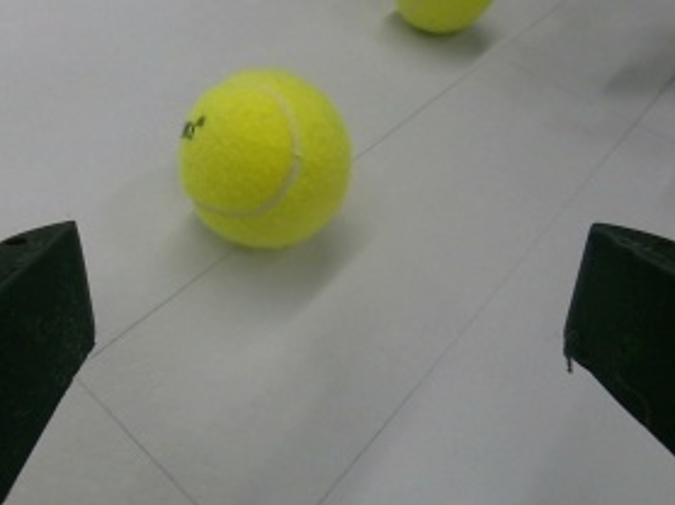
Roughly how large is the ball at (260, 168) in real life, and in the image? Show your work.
True size ≈ 6.4 cm
Edge pixels: (225, 239), (304, 81)
Size in pixels = √((304 - 225)² + (239 - 81)²) = 177 px
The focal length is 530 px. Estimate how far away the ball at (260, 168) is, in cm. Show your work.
Depth = focal length × true size / size in pixels = 530 × 6.4 / 177 = 19.2 cm
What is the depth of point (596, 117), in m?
0.298
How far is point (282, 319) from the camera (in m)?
0.202
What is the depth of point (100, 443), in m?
0.167
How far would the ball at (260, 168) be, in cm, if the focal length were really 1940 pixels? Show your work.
Depth = focal length × true size / size in pixels = 1940 × 6.4 / 177 = 70.1 cm
